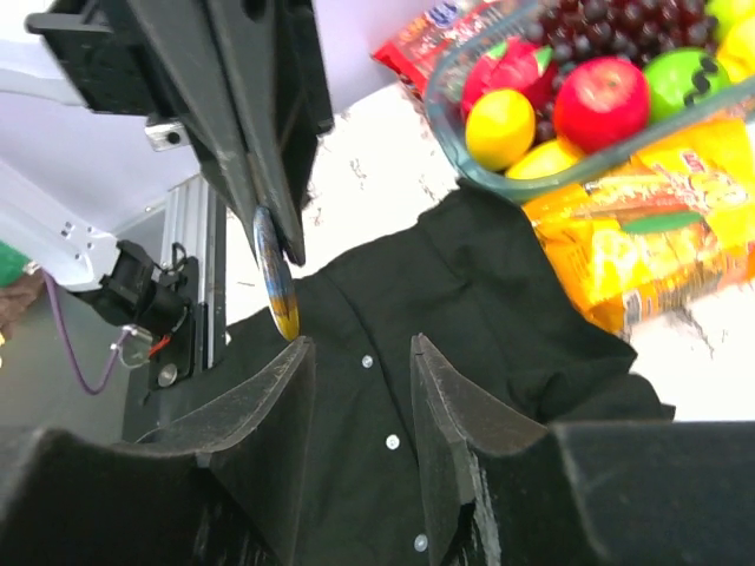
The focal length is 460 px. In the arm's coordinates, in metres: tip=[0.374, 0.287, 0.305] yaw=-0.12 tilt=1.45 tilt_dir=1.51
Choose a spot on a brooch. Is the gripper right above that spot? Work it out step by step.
Brooch: pixel (278, 283)
Going straight down, the gripper lands at: (513, 483)
Gap right in the image ≈ -0.010 m
Gap up in the image ≈ 0.007 m
Image right, in the arm's axes = (cos(yaw), sin(yaw)) = (cos(-0.12), sin(-0.12)) = (0.993, -0.120)
Image up, in the arm's axes = (-sin(yaw), cos(yaw)) = (0.120, 0.993)
Move = gap right × image right + gap up × image up = -0.010 × (0.993, -0.120) + 0.007 × (0.120, 0.993) = (-0.009, 0.008) m
Target = tip + move = (0.374, 0.287) + (-0.009, 0.008) = (0.365, 0.295) m
Distance to move = √((-0.009)² + 0.008²) = 0.012 m
Lined up (within 0.02 m)? 0.012 < 0.02, so yes
